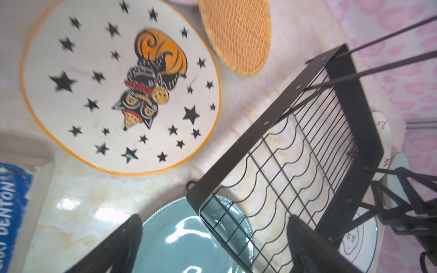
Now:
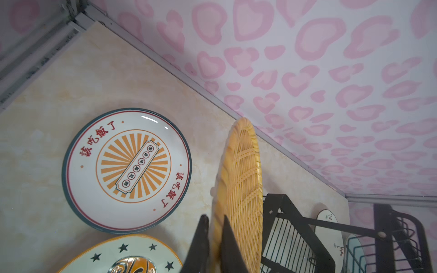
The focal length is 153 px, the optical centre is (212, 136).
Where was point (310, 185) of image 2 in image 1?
[367, 83]
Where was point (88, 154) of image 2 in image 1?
out of view
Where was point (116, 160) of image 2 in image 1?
out of view
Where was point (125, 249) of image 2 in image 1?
[154, 16]
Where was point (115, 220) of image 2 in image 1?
out of view
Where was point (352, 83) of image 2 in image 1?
out of view
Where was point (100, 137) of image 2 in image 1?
out of view
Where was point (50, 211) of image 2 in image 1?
out of view
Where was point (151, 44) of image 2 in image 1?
out of view
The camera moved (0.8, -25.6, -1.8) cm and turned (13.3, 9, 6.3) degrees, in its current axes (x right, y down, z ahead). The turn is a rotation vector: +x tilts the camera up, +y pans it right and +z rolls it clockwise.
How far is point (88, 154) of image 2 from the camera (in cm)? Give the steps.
Match in image 1: out of view, so can't triangulate
Depth ≈ 24.4 cm
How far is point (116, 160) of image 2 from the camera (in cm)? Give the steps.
Match in image 1: out of view, so can't triangulate
Depth ≈ 26.7 cm
